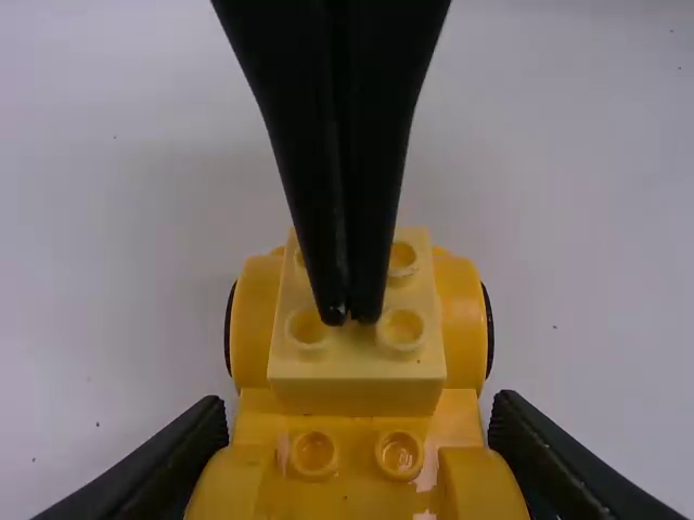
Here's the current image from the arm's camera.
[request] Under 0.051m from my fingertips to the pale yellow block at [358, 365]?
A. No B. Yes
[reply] B. Yes
